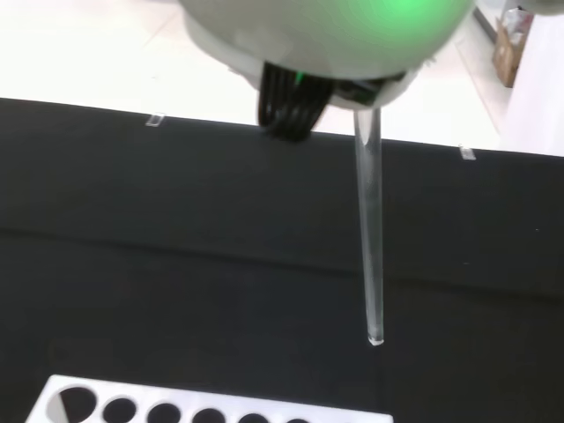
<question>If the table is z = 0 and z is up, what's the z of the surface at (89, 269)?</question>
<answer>0.0 centimeters</answer>
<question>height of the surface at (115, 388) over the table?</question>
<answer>8.7 centimeters</answer>
